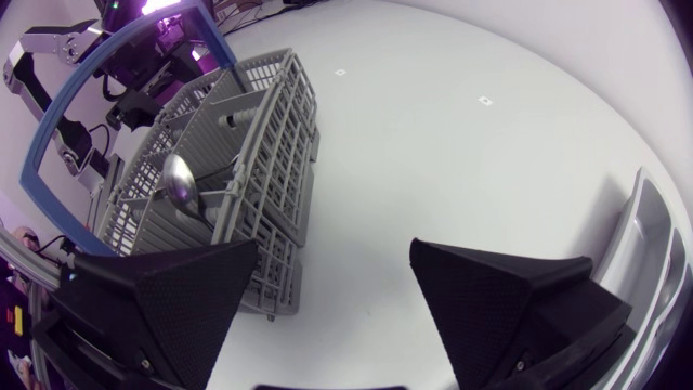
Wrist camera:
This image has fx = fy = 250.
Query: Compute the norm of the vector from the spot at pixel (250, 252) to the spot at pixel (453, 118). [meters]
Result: about 0.272 m
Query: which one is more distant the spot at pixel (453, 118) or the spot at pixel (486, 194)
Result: the spot at pixel (453, 118)
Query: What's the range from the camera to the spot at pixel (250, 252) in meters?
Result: about 0.093 m
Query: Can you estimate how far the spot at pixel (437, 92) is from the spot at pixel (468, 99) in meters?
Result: about 0.044 m
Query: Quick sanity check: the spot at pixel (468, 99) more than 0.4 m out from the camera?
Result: no
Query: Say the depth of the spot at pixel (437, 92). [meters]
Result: about 0.304 m
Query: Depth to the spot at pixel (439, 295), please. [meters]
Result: about 0.076 m
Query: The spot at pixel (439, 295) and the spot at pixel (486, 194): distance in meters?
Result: about 0.171 m
